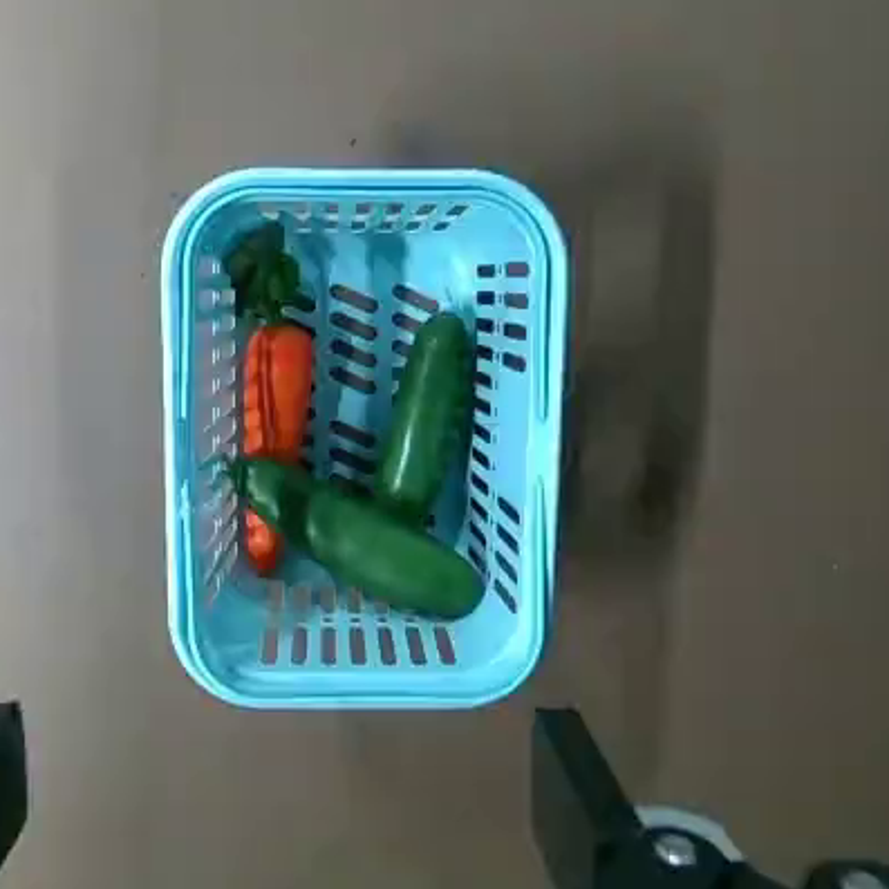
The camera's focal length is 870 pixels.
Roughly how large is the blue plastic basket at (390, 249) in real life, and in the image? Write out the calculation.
Real size ≈ 27.1 cm
Opposite edges: (366, 171), (366, 706)
Size in pixels = 706 - 171 = 535 px
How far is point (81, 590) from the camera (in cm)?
60.1
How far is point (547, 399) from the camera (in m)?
0.44
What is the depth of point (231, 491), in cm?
55.0
